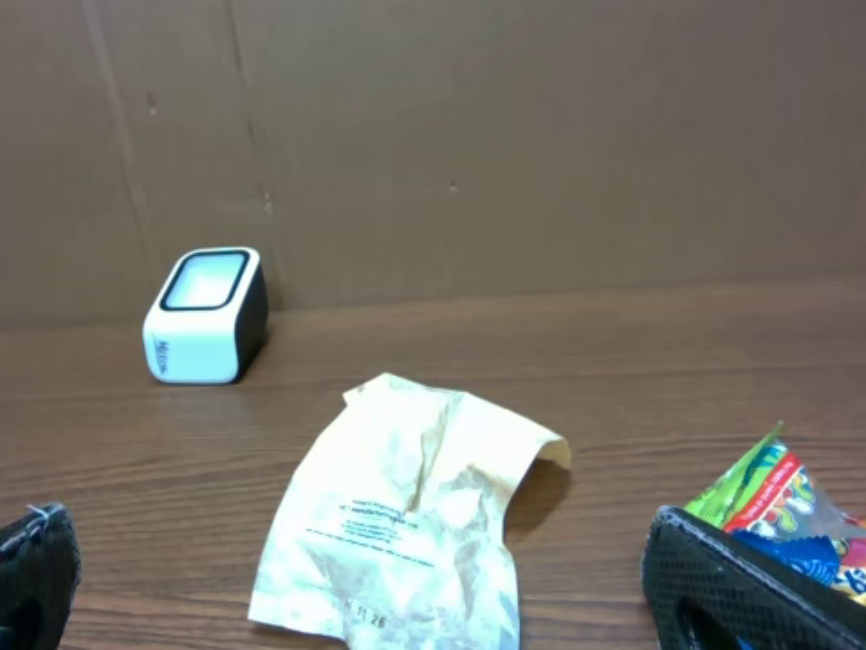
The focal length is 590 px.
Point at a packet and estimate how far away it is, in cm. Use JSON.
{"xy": [385, 567], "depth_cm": 26.9}
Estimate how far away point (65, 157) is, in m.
0.618
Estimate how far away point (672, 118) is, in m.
0.528
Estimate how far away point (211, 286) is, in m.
0.539
